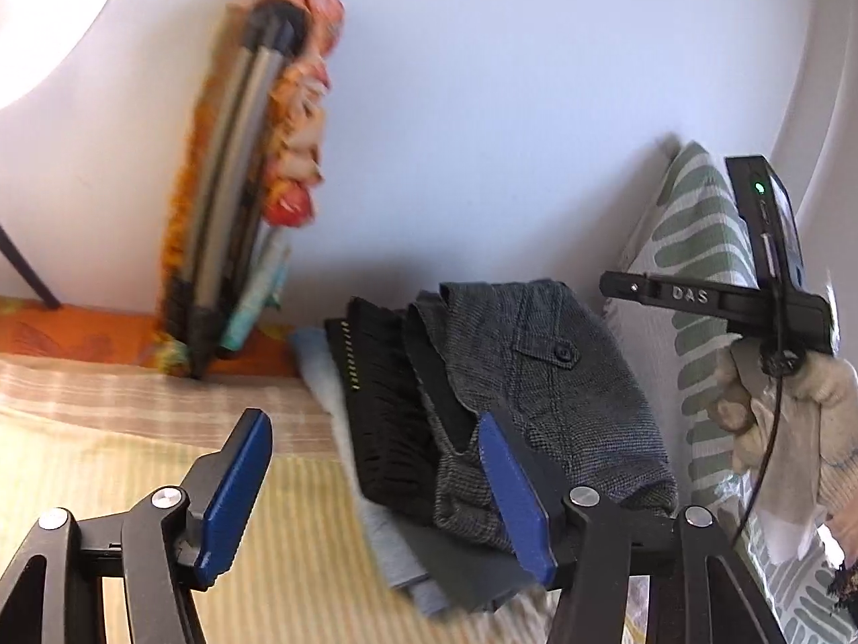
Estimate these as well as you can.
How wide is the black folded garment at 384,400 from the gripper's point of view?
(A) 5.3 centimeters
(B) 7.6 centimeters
A
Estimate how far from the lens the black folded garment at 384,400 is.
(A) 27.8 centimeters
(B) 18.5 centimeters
A
